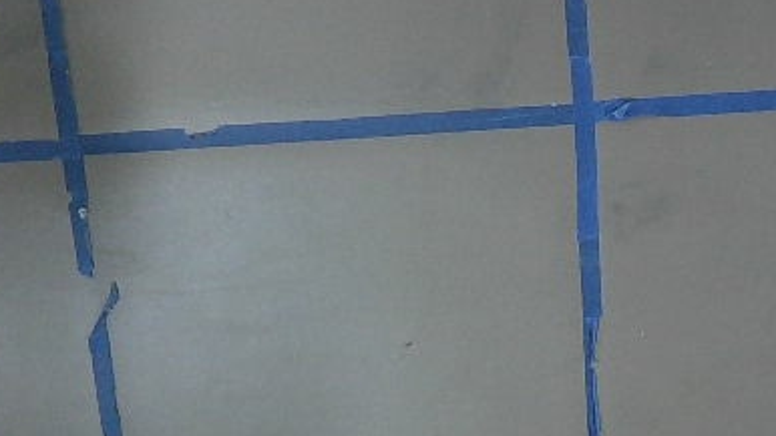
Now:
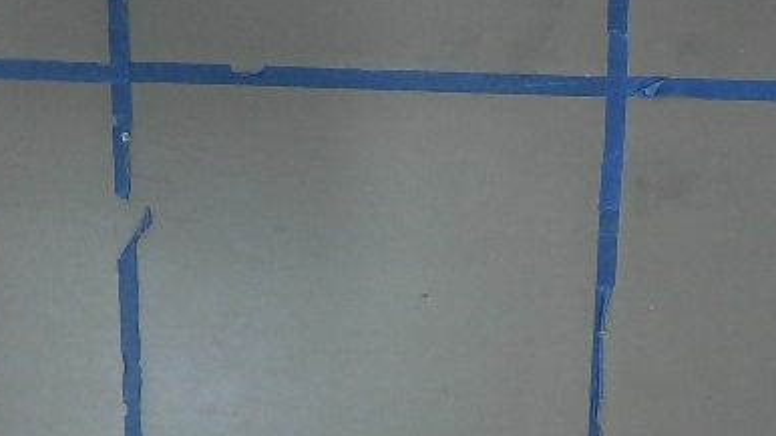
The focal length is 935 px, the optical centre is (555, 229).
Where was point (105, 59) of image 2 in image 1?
[54, 135]
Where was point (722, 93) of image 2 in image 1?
[692, 109]
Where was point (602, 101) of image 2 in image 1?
[570, 129]
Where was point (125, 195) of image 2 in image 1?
[90, 273]
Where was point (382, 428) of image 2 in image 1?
out of view
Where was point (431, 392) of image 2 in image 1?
out of view
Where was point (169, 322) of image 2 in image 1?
[148, 397]
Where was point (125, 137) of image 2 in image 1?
[83, 213]
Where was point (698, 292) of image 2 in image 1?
[687, 313]
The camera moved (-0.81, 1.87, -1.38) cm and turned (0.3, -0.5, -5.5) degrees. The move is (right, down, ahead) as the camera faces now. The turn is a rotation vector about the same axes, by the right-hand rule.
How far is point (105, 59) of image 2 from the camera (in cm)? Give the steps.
Same point in image 1: (54, 135)
Lens distortion: small
Without the rotation = (54, 135) rotated by (-0.3, 0.5, 5.5) degrees = (76, 93)
Parallax in y = 93 - 59 = 34 px
Pixels from centre = 93 - 229 = -136 px
Depth = (focal length * move down - pixels from centre * move ahead) / parallax = (935 * 1.87 - (-136) * (-1.38)) / 34 = (1748.45 - 187.68) / 34 = 1560.77 / 34 = 45.9 cm
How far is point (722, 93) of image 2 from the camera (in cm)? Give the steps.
Same point in image 1: (692, 109)
Lens distortion: small
Without the rotation = (692, 109) rotated by (-0.3, 0.5, 5.5) degrees = (711, 128)
Parallax in y = 128 - 93 = 35 px
Pixels from centre = 128 - 229 = -101 px
Depth = (focal length * move down - pixels from centre * move ahead) / parallax = (935 * 1.87 - (-101) * (-1.38)) / 35 = (1748.45 - 139.38) / 35 = 1609.07 / 35 = 46.0 cm
